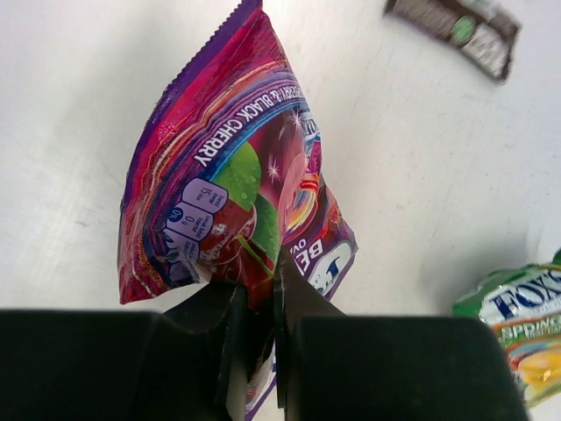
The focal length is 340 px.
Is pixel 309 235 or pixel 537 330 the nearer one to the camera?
pixel 309 235

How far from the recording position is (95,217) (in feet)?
0.72

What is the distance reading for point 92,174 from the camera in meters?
0.22

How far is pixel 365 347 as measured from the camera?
1.27 inches

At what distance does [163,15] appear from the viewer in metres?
0.23

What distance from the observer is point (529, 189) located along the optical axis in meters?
0.32

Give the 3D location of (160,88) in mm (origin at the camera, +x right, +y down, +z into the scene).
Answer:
(-81, -86, 229)

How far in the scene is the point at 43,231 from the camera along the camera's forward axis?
21.1 centimetres

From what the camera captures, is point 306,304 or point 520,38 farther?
point 520,38

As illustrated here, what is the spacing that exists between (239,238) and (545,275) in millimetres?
285

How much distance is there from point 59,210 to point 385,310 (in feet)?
0.81

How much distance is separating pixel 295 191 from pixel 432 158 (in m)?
0.21

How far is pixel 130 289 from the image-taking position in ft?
0.32

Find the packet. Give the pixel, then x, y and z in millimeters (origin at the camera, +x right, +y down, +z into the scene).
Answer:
(233, 184), at (-13, -8, 93)

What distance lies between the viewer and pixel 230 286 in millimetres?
97

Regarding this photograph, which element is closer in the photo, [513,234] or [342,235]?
[342,235]

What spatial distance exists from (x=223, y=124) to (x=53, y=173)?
16.7 centimetres

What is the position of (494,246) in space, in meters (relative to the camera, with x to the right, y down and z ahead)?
(0.196, 0.028, 0.311)
